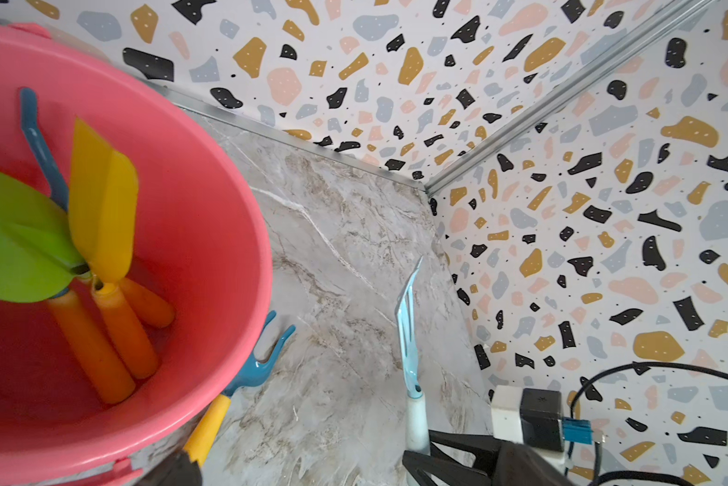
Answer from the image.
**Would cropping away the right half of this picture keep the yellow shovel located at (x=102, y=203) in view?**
yes

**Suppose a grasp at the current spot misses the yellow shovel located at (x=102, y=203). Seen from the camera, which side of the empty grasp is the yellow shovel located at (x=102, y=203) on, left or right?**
left

